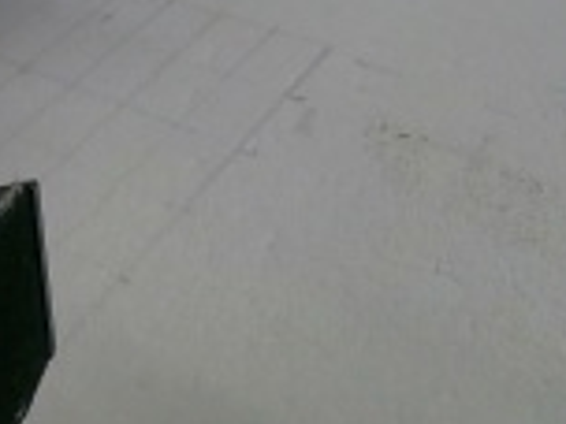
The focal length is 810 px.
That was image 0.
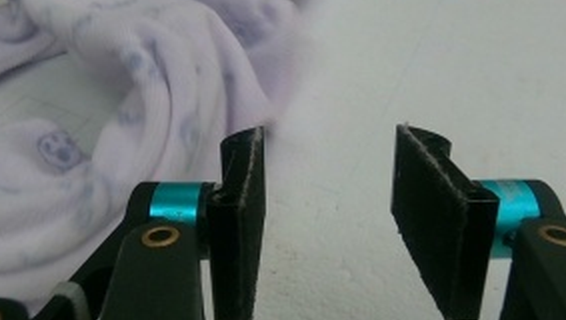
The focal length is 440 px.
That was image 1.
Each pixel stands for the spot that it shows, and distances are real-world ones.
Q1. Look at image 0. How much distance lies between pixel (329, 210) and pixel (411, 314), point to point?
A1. 3.4 centimetres

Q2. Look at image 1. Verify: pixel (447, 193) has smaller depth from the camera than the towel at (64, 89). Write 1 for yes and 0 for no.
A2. 1

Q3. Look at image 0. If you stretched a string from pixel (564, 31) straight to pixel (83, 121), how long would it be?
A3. 13.7 centimetres

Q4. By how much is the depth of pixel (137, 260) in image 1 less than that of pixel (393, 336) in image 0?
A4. 10.2 centimetres

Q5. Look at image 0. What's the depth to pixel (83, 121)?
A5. 22.0 centimetres

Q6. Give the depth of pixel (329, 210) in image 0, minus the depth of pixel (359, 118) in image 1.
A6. -3.6 centimetres

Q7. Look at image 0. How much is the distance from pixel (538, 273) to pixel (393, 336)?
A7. 3.5 centimetres

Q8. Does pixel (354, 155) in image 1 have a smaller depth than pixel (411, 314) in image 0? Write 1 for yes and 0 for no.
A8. 0

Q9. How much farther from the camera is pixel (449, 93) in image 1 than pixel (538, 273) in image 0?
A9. 5.9 centimetres

